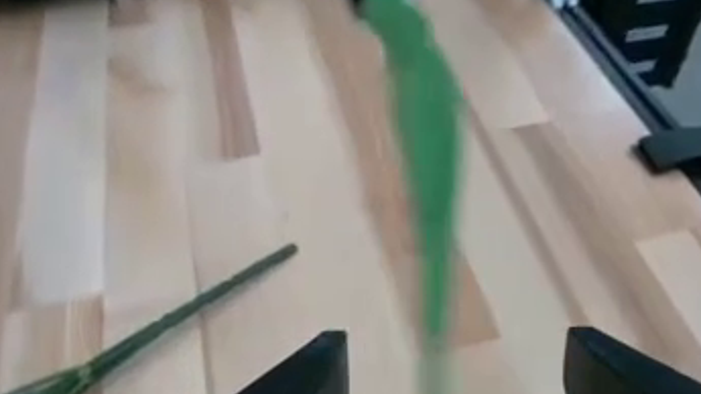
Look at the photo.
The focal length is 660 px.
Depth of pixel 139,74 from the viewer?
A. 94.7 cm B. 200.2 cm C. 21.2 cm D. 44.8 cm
D
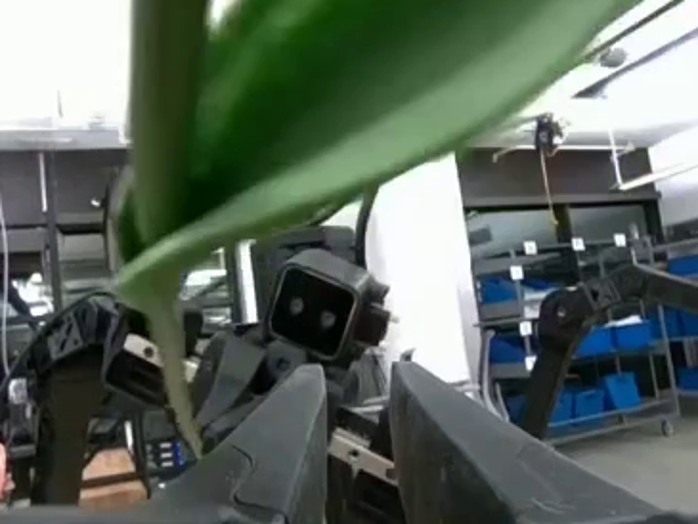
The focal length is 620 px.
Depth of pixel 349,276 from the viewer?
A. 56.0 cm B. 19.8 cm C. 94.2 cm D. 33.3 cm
D
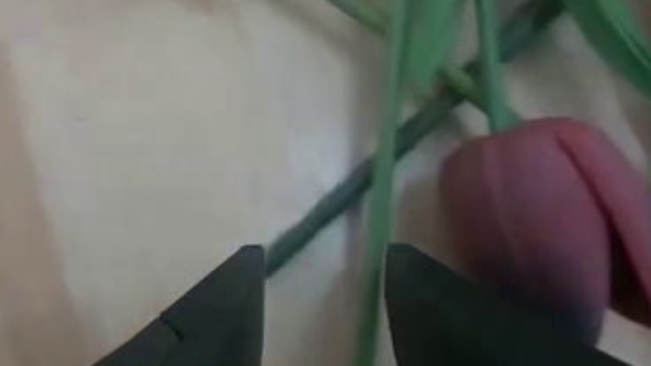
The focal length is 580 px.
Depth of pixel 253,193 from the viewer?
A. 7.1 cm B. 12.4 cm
B
